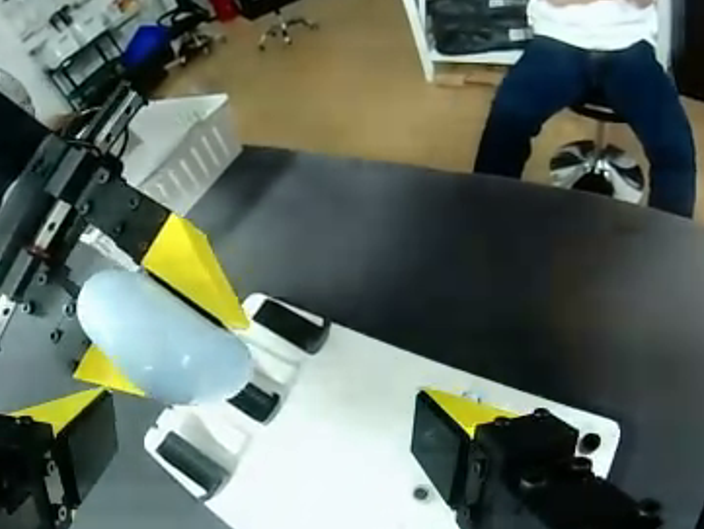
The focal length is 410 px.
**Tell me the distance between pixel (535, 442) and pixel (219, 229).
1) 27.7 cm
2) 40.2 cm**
2

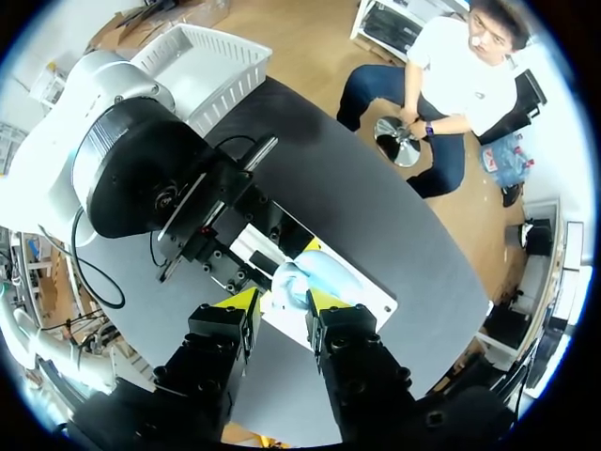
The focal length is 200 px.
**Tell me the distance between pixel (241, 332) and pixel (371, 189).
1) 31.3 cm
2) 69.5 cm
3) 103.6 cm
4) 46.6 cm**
1

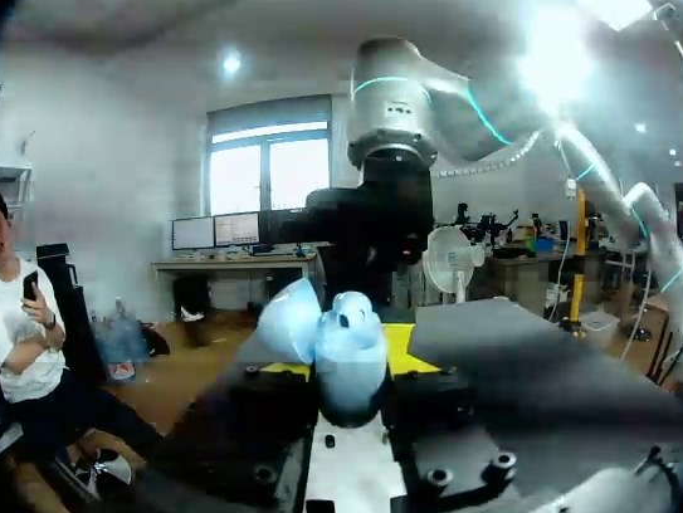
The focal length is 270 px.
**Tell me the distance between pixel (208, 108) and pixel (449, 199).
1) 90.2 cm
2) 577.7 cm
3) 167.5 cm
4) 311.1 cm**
4

